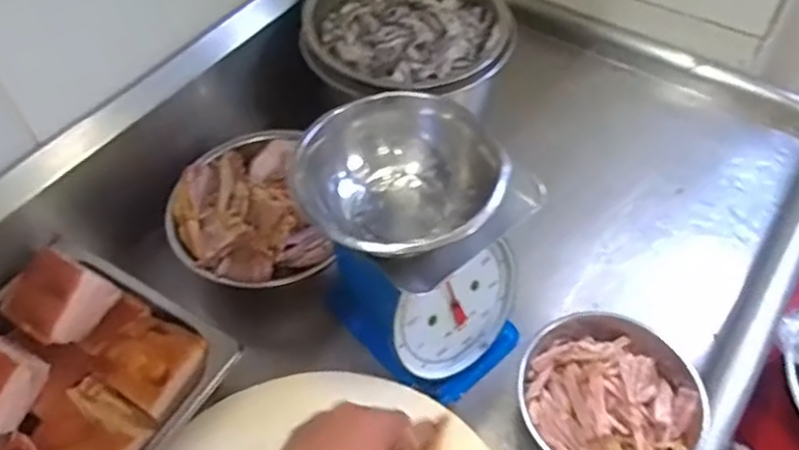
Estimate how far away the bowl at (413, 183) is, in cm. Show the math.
Opposite edges: (289, 173), (510, 173)
Physical span ≈ 17.9 cm
Apparent span = 510 - 289 = 221 px
Focal length ≈ 650 px
Distance from the camera = focal length · physical span / apparent span = 650 · 17.9 / 221 = 52.6 cm
